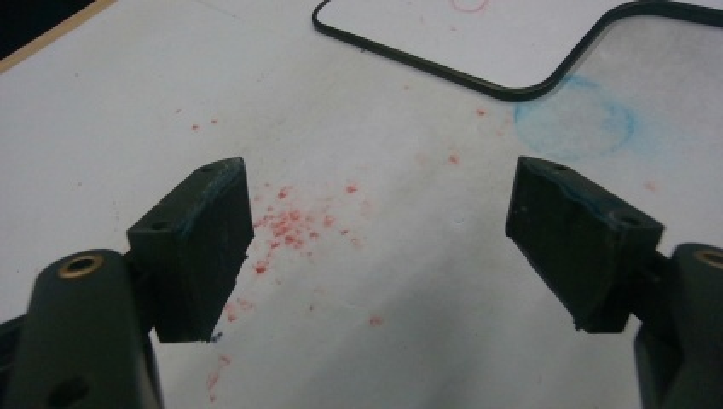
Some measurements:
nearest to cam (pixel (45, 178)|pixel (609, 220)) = pixel (609, 220)
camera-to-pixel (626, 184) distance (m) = 0.135
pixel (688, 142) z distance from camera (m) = 0.138
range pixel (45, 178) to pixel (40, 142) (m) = 0.041
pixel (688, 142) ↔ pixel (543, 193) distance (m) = 0.093
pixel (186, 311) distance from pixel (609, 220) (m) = 0.087
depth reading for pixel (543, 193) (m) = 0.092
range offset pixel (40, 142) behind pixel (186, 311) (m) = 0.166
